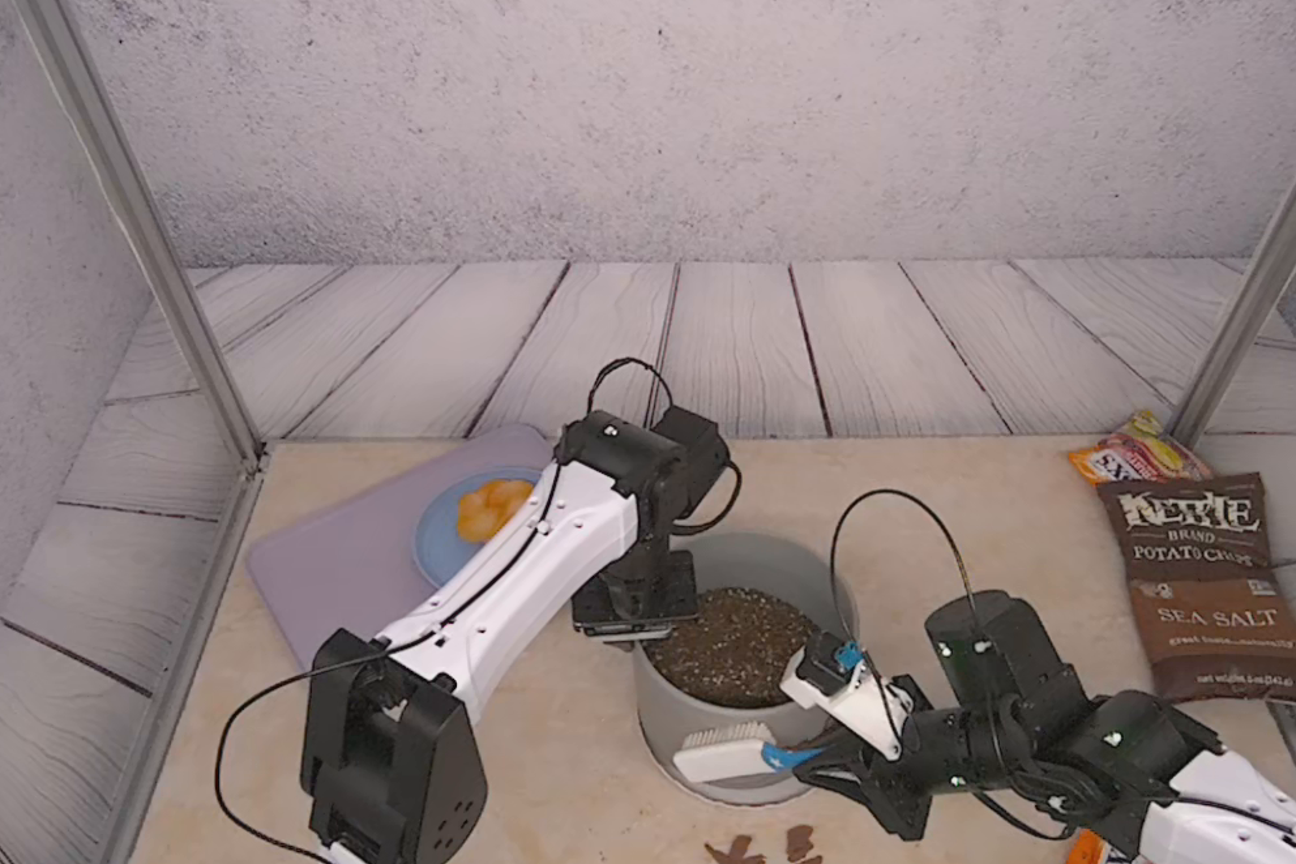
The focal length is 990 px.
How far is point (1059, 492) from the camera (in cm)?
118.4
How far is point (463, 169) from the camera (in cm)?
99.9
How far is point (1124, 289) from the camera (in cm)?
110.7
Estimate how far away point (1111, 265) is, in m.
1.082
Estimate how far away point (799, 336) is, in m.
1.153
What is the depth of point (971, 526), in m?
1.155
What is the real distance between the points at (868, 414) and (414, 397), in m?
0.570
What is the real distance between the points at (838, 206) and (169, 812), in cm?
89.3
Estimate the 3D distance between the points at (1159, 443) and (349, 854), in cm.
104.2
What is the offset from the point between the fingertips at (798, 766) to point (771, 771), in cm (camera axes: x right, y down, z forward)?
-1.8, 0.8, 1.7
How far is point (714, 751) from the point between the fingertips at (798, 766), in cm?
8.5
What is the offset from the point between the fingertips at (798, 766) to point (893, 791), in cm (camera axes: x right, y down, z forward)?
5.1, -0.7, -9.3
